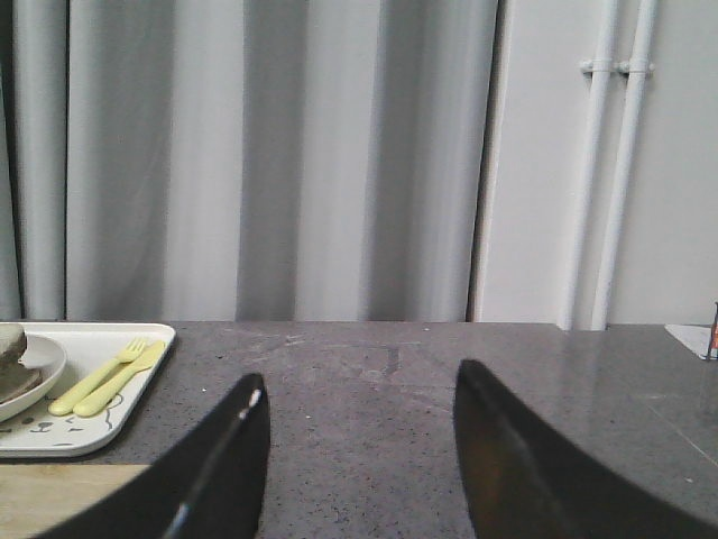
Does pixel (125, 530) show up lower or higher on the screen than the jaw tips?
Lower.

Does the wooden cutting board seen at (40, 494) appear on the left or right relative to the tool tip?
Left.

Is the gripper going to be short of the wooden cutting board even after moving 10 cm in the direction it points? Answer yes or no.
Yes.

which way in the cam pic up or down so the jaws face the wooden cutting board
Down.

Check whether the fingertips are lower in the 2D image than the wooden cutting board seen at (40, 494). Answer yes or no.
No.

